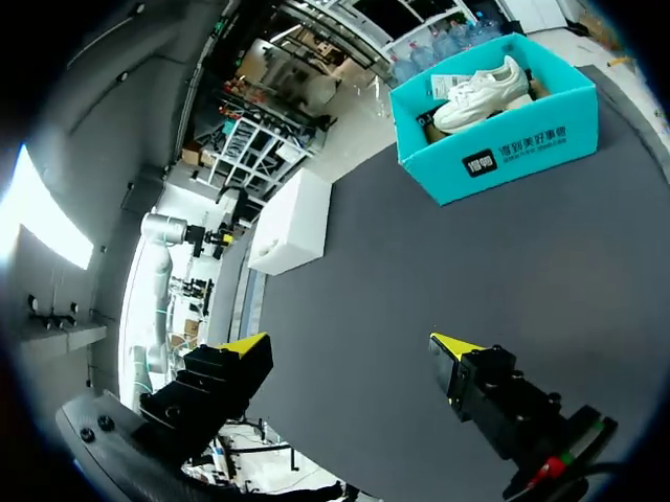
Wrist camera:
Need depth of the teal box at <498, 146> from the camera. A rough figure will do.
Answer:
roughly 0.26 metres
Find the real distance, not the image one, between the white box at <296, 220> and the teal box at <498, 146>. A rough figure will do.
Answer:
roughly 0.58 metres
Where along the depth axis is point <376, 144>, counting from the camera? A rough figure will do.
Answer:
roughly 2.12 metres
